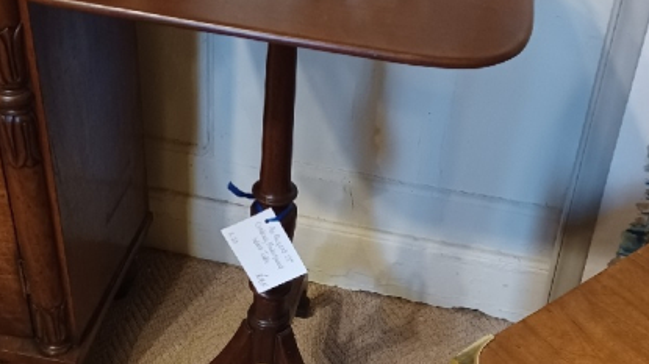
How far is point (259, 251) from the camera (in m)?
1.01
